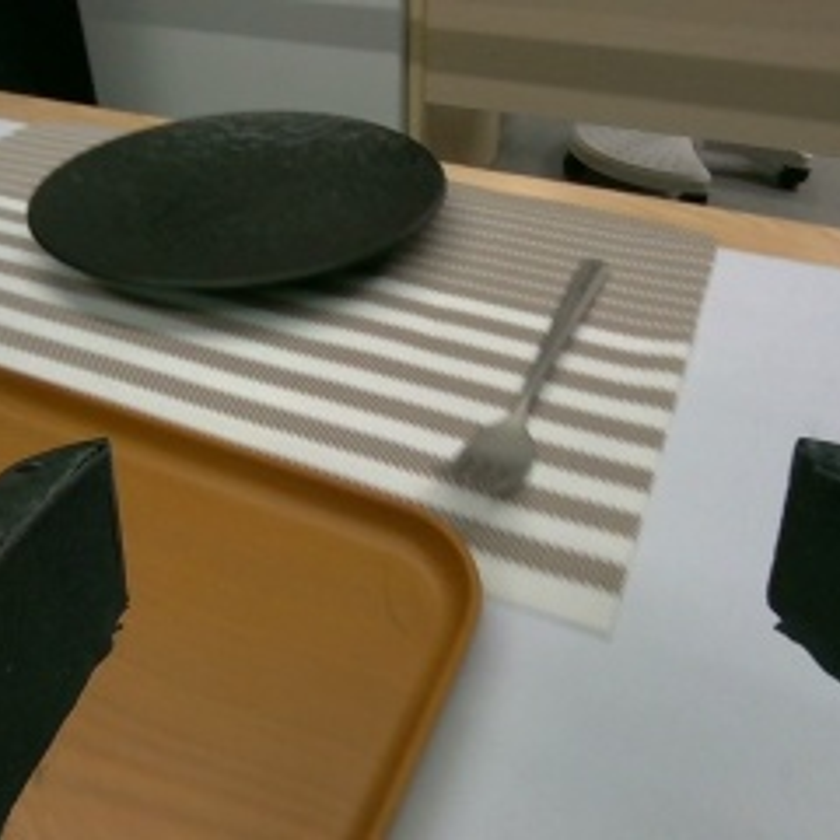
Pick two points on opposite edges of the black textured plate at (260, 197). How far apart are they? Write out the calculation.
Actual size ≈ 20.2 cm
Opposite edges: (29, 218), (443, 181)
Size in pixels = √((443 − 29)² + (218 − 181)²) = 416 px
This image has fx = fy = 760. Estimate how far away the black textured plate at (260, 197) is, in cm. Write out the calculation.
Depth = focal length × actual size / size in pixels = 760 × 20.2 / 416 = 36.9 cm
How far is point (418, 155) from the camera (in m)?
0.41
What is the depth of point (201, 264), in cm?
34.7
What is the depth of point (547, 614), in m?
0.21
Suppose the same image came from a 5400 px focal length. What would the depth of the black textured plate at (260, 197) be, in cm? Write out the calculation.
Depth = focal length × actual size / size in pixels = 5400 × 20.2 / 416 = 262.2 cm
